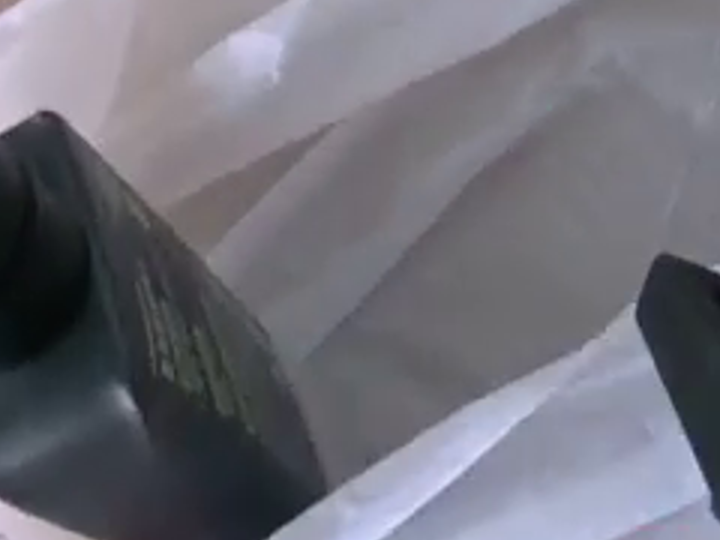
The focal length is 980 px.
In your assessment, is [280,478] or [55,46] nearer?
[280,478]

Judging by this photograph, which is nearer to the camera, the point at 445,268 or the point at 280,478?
the point at 280,478

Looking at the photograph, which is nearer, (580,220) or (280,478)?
(280,478)

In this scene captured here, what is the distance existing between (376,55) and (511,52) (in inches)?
1.25

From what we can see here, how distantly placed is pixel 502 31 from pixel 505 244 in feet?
0.172

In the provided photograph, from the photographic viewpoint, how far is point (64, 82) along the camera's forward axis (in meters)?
0.253

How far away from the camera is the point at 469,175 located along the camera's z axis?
0.246 m

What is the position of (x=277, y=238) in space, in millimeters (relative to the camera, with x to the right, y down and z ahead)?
(-22, -8, 254)

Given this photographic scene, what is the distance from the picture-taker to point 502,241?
237 mm

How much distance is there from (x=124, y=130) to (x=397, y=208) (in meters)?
0.076

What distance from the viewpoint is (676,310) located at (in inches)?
4.81

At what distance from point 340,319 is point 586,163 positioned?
6.5 centimetres

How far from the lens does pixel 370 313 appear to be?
240 mm

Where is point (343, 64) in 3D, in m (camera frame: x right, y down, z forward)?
(-0.005, -0.051, 0.252)

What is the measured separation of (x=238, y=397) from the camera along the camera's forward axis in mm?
175

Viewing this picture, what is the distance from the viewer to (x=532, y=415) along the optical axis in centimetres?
15.7

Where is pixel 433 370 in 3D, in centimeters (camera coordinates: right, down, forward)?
(1.6, 2.3, 22.8)

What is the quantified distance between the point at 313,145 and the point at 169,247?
93 millimetres

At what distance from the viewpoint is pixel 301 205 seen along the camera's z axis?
0.256 meters

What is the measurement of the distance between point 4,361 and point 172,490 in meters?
0.034

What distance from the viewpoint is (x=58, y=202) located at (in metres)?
0.143
